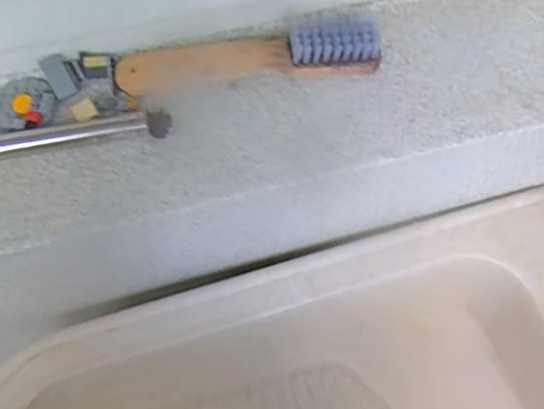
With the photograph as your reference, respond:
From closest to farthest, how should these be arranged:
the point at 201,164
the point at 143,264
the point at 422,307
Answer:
the point at 201,164
the point at 143,264
the point at 422,307

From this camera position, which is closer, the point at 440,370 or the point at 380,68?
the point at 380,68

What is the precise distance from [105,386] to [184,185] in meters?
0.232

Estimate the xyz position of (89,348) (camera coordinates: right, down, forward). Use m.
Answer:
(-0.164, 0.129, 0.506)

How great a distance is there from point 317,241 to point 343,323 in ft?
0.380

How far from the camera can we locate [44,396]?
1.604 feet

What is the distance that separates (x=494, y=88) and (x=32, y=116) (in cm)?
35.9

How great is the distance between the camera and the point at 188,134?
43.0 centimetres

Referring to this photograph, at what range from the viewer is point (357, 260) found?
53.6cm

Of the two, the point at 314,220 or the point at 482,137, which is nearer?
the point at 482,137

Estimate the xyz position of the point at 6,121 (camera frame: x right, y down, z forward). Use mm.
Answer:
(-199, -62, 424)

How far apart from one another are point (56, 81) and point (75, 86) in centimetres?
1.4

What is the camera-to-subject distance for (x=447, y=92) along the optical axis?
446 millimetres

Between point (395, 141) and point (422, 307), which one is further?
point (422, 307)

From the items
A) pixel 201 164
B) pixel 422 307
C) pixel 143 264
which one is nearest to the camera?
pixel 201 164

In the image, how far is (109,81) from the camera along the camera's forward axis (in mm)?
445

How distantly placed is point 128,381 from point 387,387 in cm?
26.4

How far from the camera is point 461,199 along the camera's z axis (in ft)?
1.791

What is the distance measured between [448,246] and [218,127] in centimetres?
25.5

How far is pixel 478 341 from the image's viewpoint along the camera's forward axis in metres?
0.603

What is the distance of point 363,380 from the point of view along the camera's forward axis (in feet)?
1.934

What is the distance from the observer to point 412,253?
535mm

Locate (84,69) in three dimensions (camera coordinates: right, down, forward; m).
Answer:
(-0.145, -0.104, 0.437)
